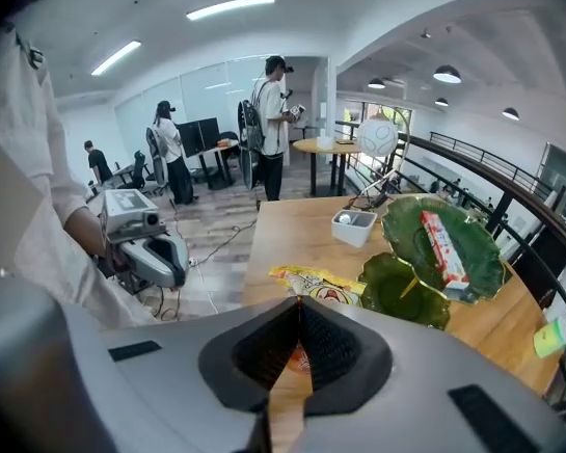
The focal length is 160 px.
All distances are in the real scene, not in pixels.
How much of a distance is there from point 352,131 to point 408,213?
10.440 feet

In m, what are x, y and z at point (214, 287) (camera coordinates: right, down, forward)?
(-0.588, 0.516, 1.260)

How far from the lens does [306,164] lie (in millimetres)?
3530

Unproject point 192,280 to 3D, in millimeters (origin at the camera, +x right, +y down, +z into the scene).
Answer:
(-837, 491, 1332)

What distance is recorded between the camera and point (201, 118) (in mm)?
2940

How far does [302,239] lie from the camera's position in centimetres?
51.9

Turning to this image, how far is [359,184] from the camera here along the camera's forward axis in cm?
227.9

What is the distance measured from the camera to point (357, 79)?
3.36 m

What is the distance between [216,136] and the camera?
238.2 centimetres

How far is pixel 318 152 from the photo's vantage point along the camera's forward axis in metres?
1.55

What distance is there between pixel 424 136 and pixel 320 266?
23.025 feet

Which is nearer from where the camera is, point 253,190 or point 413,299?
point 413,299

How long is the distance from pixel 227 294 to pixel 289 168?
2.94m

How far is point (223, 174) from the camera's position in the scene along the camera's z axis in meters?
3.17

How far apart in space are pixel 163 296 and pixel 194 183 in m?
2.80

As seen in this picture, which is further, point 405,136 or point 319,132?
point 319,132

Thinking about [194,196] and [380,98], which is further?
[380,98]

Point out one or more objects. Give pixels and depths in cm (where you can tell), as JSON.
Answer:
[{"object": "red-and-white bar", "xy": [445, 248], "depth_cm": 12.0}, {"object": "packet", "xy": [316, 288]}, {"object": "white container", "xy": [355, 225]}]
